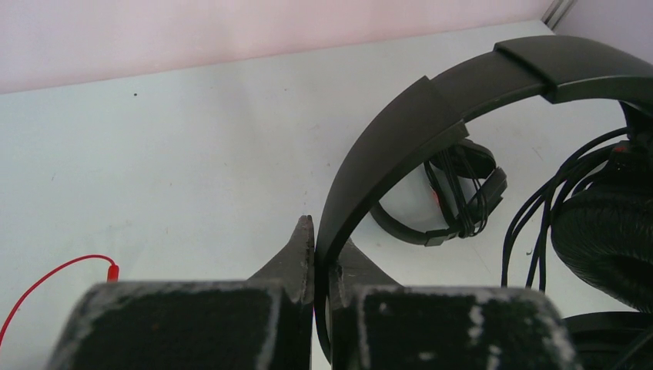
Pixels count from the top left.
What's the z-distance of the bulky black headset located at (x=431, y=108) from the camera? Give it in inches. A rough figure will do.
Depth: 3 in.

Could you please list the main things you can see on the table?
There are black headsets with black cables, and a thin red cable on the left.

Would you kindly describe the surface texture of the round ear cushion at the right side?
The ear cushion has a wrinkled, finely ridged black surface.

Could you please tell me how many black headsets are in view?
Two headsets

